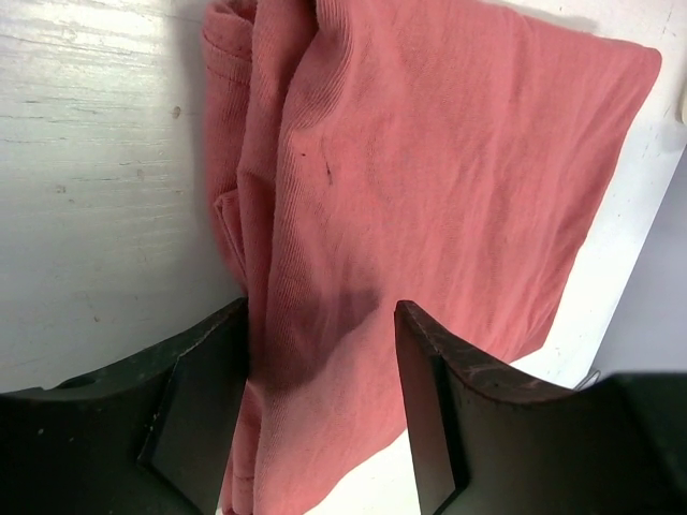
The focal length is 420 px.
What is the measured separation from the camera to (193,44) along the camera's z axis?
4.23 inches

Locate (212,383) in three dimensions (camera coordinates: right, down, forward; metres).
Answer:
(-0.031, 0.031, 0.107)

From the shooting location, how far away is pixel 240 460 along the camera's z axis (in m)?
0.16

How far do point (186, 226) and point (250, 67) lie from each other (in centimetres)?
5.0

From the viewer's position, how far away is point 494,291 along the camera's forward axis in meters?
0.22

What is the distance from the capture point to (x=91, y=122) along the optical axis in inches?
3.91

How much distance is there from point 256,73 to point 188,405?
0.251ft

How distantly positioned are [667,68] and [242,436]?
1.476ft

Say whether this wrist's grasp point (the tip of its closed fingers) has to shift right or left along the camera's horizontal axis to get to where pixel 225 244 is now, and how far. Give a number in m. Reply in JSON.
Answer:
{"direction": "left", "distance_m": 0.029}

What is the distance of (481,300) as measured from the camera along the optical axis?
217 millimetres

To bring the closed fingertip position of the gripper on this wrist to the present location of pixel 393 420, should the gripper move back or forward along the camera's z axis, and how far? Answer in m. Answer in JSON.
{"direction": "forward", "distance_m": 0.050}

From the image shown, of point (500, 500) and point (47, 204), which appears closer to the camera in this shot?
point (500, 500)

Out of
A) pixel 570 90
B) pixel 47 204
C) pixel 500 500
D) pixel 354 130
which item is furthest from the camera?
pixel 570 90

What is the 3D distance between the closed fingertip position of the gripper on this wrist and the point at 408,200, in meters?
0.05

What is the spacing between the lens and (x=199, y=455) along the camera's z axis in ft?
0.32

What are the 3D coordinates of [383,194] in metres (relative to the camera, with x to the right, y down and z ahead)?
(0.016, -0.022, 0.140)

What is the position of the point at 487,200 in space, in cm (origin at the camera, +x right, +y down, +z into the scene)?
(6.9, -2.8, 19.0)

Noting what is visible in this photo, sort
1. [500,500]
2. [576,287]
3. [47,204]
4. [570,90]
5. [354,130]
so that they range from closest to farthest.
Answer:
[500,500]
[47,204]
[354,130]
[570,90]
[576,287]

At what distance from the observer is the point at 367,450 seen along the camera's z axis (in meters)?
0.20

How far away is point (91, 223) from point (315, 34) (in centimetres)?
7.3

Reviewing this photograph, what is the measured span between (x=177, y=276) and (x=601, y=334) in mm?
691

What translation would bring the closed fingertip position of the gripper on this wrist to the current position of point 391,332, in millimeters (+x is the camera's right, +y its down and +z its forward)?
(28, 12, 21)

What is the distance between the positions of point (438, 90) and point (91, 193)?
0.11m

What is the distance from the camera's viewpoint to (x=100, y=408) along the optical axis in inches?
2.26

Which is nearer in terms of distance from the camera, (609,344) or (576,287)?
(576,287)

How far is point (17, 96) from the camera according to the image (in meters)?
0.09

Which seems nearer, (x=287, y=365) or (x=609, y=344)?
(x=287, y=365)
